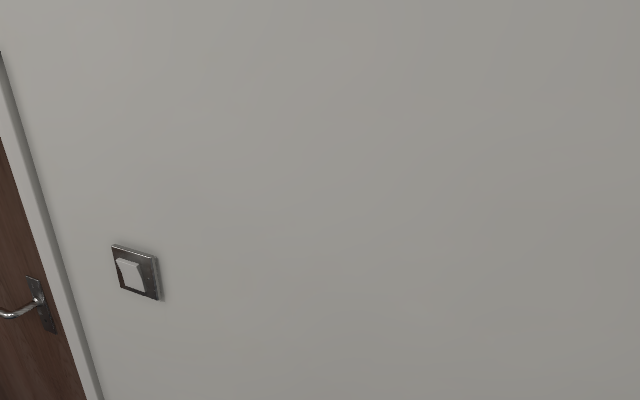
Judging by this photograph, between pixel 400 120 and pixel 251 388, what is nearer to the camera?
pixel 400 120

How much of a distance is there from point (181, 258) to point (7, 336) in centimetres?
75.5

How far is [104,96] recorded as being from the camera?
44.2 cm

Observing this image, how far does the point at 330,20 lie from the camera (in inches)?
12.09

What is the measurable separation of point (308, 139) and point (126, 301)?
0.485 metres

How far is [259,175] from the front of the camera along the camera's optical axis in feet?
1.300

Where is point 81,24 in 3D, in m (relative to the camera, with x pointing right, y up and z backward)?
(-0.301, 0.221, -0.413)

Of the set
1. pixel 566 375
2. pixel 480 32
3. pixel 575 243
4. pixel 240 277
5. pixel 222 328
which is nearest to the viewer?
pixel 480 32

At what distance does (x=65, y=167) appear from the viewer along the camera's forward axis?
0.524 meters

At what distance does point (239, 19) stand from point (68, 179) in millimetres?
409

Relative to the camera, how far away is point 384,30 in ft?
0.964

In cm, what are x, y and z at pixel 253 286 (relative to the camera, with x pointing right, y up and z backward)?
(-9.5, -12.3, -46.6)

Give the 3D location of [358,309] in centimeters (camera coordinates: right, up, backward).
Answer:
(4.9, -13.8, -41.3)

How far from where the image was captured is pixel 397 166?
0.332 m

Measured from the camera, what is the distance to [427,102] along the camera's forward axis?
302 millimetres

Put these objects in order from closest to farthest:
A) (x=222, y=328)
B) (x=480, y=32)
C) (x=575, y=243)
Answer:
(x=480, y=32) < (x=575, y=243) < (x=222, y=328)

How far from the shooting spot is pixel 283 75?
13.46 inches

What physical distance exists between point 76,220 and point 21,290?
349mm

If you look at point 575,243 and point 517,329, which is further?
point 517,329

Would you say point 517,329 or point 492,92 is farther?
point 517,329

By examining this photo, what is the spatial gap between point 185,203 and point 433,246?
0.330 m

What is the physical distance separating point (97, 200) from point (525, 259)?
59.6cm

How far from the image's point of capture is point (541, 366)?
352 mm
